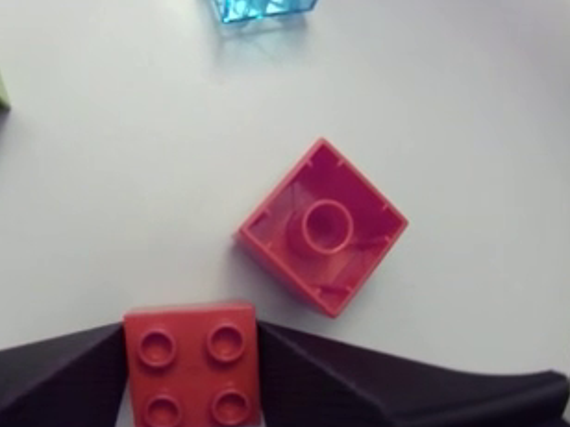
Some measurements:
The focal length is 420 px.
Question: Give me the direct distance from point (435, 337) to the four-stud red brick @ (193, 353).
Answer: 8.2 centimeters

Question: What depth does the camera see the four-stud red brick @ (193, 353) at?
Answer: 9.1 centimeters

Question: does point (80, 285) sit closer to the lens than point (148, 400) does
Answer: nope

